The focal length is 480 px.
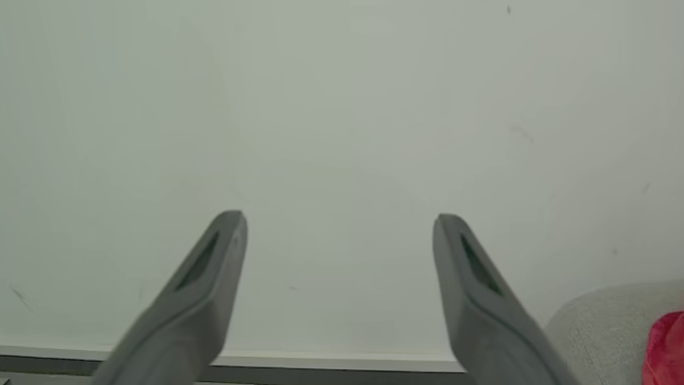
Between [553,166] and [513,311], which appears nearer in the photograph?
[513,311]

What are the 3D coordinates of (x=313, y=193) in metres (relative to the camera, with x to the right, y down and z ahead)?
(-0.044, 0.001, 0.714)

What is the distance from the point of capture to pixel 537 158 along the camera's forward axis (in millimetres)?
639

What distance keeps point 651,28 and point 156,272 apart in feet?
2.622

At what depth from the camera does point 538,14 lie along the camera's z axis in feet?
1.901

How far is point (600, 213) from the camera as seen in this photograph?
65.0 cm

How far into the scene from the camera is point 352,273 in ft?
2.459

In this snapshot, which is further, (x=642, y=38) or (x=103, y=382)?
(x=642, y=38)

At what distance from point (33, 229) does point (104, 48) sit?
14.26 inches

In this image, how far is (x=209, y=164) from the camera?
0.727 metres

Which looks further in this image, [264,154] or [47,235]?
[47,235]

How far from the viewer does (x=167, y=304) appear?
8.1 centimetres

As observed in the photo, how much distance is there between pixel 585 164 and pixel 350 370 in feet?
1.599

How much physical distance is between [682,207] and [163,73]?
0.742m

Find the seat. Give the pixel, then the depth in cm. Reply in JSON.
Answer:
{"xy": [599, 335], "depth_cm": 39.9}

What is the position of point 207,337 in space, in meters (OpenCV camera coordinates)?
(-0.024, 0.025, 0.083)

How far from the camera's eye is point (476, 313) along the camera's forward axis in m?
0.083

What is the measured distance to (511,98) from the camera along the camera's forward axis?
0.619 metres
